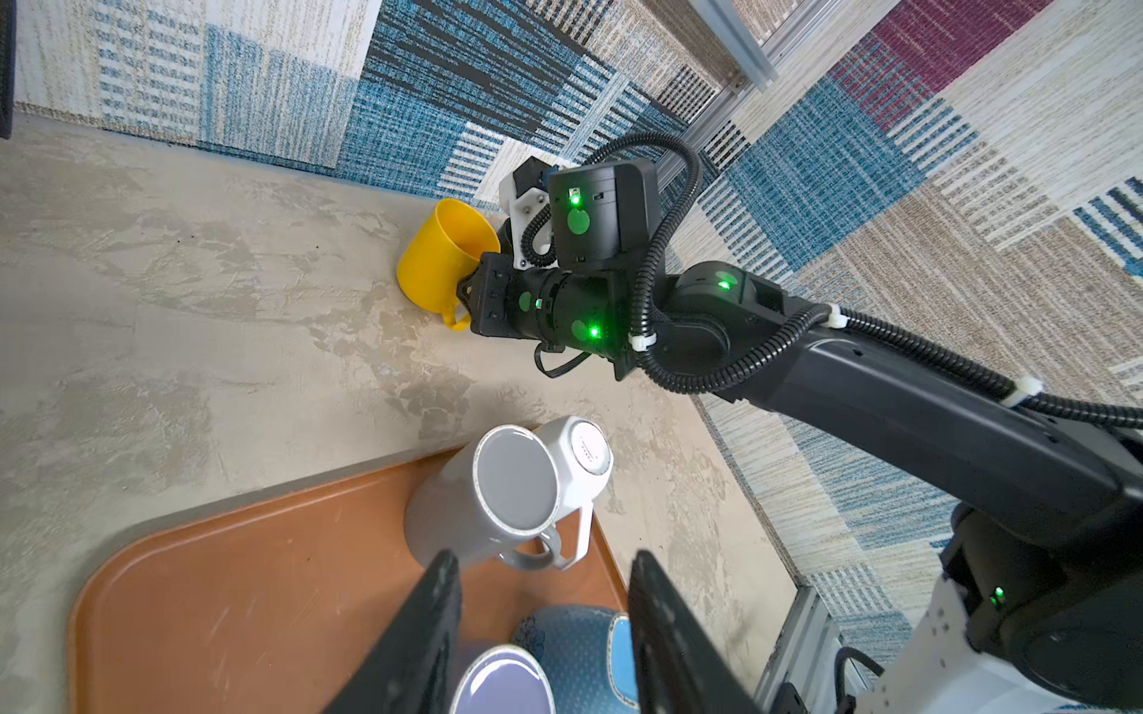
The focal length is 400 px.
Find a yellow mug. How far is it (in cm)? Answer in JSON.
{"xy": [442, 253], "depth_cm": 41.3}
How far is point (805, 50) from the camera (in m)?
0.63
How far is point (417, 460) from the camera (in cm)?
36.1
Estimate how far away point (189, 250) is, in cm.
34.2
